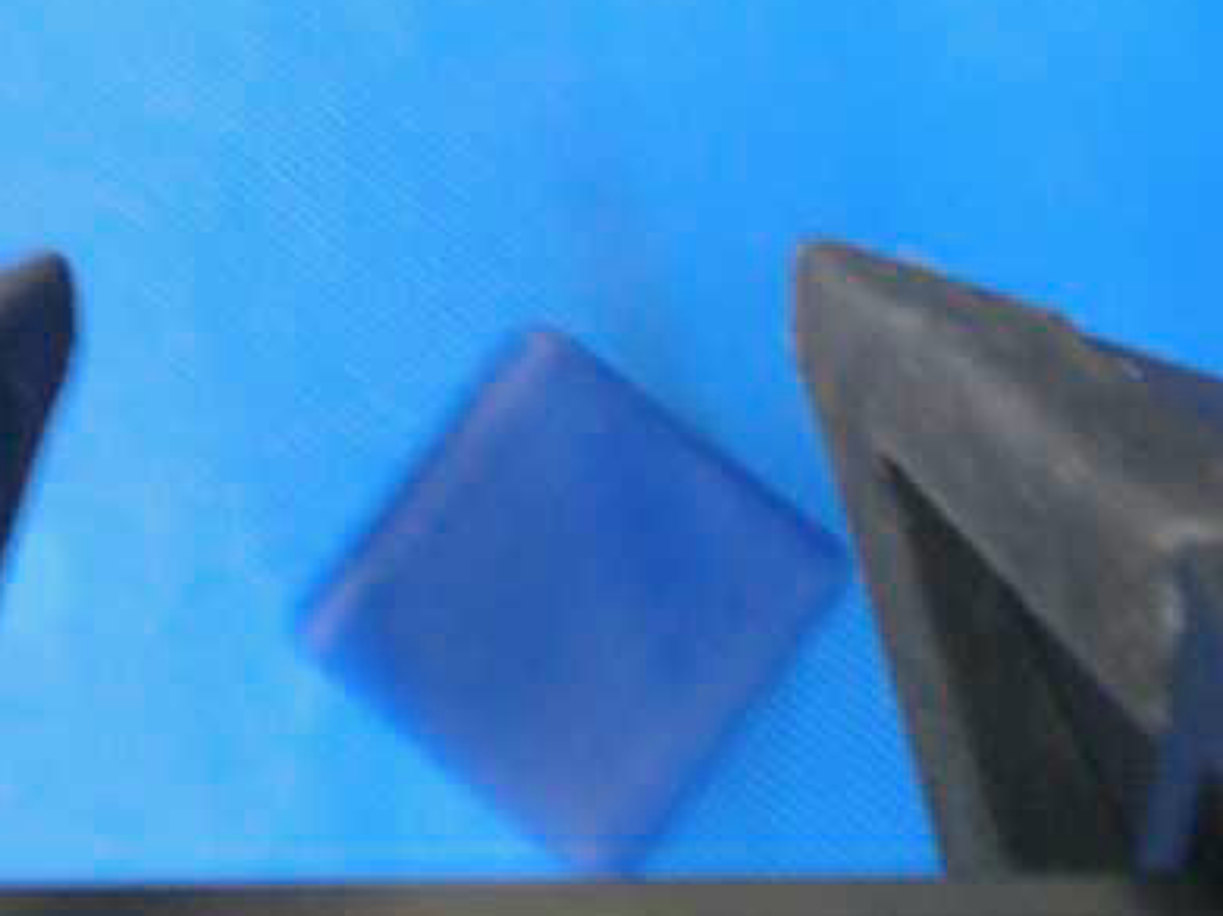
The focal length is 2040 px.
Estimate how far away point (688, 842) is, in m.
0.212
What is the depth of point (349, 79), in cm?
24.1
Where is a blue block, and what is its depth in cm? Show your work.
Location: (581, 591)
Edges: (448, 765), (695, 441)
Size in pixels = √((695 - 448)² + (765 - 441)²) = 407 px
True size ≈ 3.6 cm
Depth = focal length · true size / size in pixels = 2040 · 3.6 / 407 = 18.0 cm
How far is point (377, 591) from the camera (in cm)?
17.9
